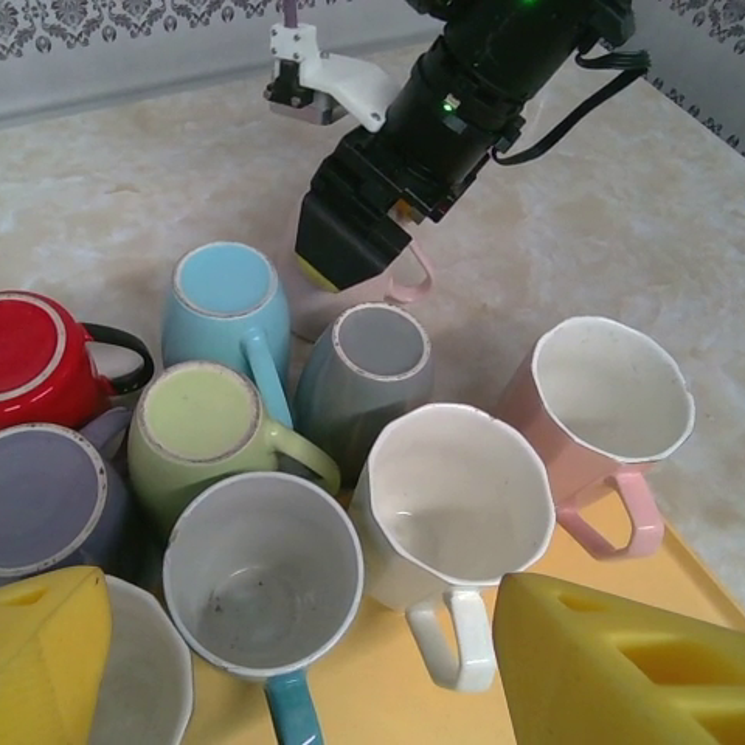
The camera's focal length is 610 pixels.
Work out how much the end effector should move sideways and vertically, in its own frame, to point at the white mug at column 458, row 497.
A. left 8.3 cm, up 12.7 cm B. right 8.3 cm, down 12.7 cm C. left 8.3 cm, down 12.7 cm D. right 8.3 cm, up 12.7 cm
B.
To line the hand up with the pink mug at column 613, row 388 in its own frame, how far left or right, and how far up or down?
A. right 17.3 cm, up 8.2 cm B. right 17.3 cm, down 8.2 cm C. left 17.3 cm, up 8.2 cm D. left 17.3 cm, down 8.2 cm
B.
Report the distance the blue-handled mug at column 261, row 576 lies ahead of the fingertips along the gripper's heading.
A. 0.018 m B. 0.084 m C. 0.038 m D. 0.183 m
D.
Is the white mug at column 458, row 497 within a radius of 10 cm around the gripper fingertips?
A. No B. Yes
A.
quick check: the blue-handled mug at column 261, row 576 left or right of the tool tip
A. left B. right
A.
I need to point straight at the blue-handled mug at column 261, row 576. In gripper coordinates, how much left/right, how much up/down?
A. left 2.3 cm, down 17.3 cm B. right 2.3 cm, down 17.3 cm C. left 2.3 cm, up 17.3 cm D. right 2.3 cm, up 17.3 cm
A.
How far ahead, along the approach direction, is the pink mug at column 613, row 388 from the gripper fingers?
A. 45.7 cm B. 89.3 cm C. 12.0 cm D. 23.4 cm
D.
